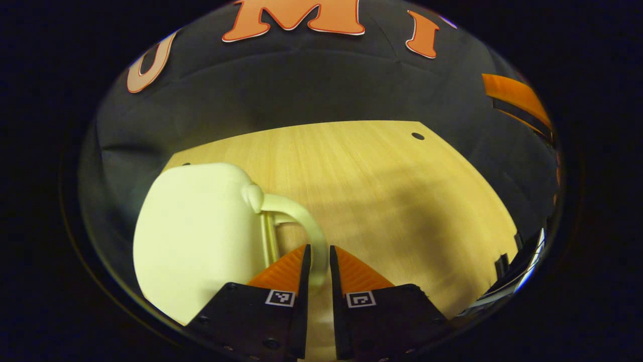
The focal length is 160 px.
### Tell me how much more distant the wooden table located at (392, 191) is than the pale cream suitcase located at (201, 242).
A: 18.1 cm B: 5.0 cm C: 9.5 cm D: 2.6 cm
A

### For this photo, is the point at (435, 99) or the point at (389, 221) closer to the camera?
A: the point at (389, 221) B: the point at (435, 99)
A

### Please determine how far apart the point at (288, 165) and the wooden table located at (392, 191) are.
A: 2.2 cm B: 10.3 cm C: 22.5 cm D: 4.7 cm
C

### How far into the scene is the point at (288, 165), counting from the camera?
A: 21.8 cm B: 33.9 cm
B

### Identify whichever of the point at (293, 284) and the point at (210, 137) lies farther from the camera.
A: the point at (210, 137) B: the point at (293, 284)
A

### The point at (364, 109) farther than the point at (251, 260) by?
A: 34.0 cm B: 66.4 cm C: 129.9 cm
A

